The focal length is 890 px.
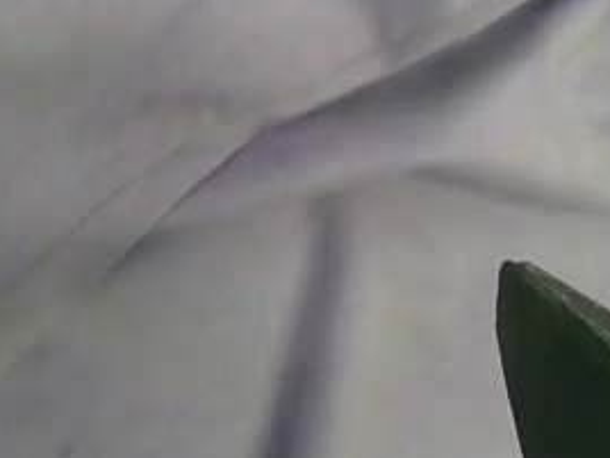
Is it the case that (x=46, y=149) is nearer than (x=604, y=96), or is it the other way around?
(x=46, y=149)

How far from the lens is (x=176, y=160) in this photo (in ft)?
0.717

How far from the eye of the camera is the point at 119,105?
0.210 metres

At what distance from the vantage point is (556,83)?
26.4 centimetres

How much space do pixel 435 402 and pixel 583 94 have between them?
0.103 metres

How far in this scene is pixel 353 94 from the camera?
9.30 inches

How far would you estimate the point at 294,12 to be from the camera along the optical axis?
22.4cm

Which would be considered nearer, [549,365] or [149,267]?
[549,365]

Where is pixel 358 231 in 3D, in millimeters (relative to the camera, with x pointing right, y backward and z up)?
(14, -245, 0)

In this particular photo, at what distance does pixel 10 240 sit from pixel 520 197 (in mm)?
146

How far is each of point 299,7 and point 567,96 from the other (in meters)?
0.093

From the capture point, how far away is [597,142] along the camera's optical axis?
10.84 inches

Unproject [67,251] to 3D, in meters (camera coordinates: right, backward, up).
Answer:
(-0.057, -0.211, -0.005)

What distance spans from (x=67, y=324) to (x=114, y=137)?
46 millimetres

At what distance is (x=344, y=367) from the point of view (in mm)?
250

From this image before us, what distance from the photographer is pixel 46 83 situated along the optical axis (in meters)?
0.202

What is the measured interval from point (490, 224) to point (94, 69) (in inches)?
4.89

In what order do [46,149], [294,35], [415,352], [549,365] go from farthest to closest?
1. [415,352]
2. [294,35]
3. [46,149]
4. [549,365]

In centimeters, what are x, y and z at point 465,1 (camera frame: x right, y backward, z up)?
(3.8, -20.4, 5.3)

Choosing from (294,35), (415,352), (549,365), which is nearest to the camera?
(549,365)

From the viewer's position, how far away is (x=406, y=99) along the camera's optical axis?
24.3 cm

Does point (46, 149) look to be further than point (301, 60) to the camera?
No

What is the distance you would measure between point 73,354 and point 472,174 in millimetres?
121
